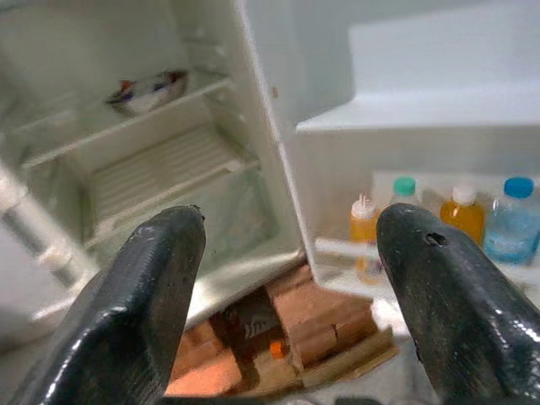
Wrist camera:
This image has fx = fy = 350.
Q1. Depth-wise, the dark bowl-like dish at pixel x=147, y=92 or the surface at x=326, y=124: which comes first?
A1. surface at x=326, y=124

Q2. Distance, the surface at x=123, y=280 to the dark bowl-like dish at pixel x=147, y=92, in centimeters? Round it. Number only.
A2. 57

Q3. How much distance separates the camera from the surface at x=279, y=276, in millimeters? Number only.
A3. 811

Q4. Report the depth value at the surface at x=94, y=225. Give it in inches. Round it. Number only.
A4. 26

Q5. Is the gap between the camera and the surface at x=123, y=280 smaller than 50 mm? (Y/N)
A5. N.

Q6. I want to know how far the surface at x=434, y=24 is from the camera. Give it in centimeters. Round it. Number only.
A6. 38

